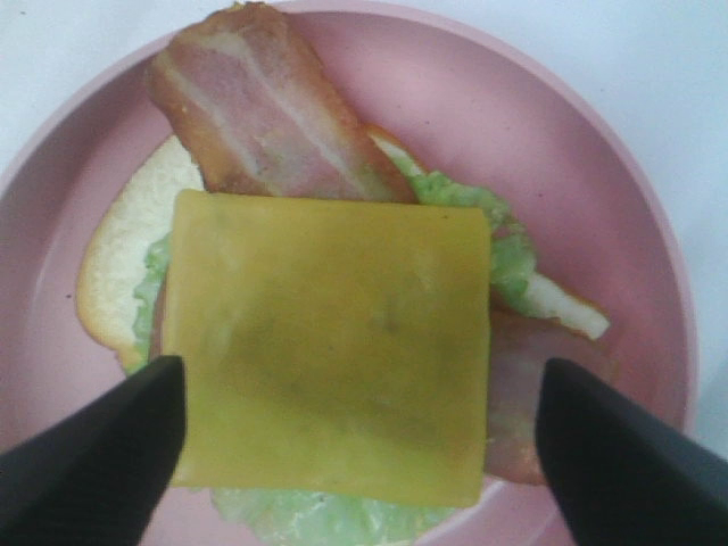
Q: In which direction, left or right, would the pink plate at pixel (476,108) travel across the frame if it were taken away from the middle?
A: right
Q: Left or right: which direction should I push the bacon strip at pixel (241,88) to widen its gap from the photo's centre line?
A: left
